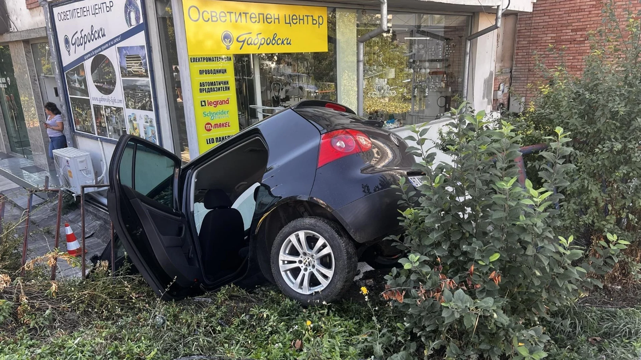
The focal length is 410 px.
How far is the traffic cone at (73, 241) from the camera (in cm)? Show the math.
Opposite edges: (66, 221), (74, 256)
True span ≈ 41.5 cm
Apparent span = √((74 - 66)² + (256 - 221)²) = 36 px
Distance = focal length × true span / apparent span = 410 × 41.5 / 36 = 472.6 cm
